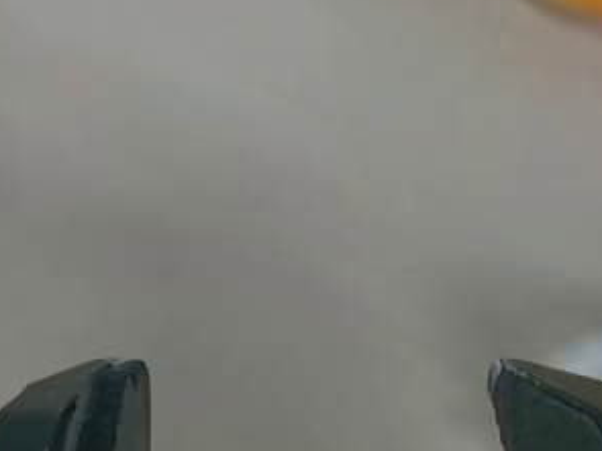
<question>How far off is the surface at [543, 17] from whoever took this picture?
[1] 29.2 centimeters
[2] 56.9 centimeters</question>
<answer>1</answer>
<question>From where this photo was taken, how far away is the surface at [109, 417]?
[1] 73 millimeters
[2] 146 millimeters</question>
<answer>1</answer>
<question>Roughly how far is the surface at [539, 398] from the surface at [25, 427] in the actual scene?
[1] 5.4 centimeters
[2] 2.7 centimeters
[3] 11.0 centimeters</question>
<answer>1</answer>
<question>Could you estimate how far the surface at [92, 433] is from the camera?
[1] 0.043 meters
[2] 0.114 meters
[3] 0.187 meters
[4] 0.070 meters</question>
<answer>4</answer>
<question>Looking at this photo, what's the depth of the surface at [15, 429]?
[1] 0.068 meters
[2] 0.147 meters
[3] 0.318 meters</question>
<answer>1</answer>
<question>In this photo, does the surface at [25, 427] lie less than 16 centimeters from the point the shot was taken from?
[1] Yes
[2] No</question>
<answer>1</answer>
